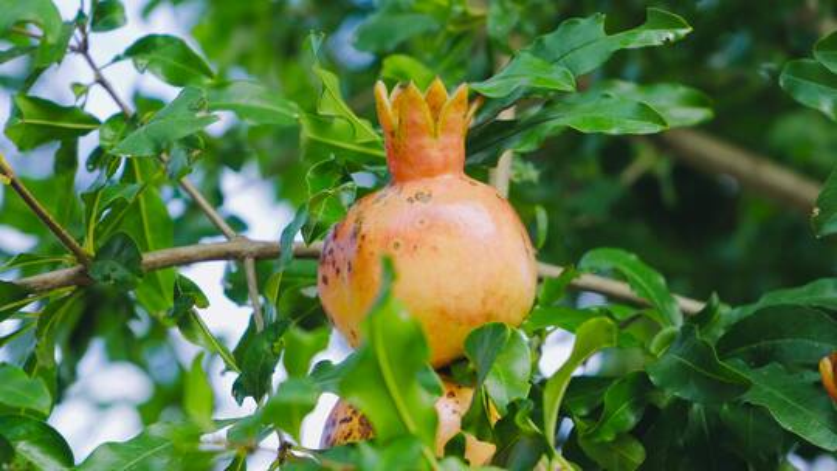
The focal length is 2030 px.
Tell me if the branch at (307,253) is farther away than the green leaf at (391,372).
Yes
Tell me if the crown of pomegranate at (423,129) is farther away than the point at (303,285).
No
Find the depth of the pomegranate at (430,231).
Roughly 0.716m
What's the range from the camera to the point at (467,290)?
Roughly 0.713m
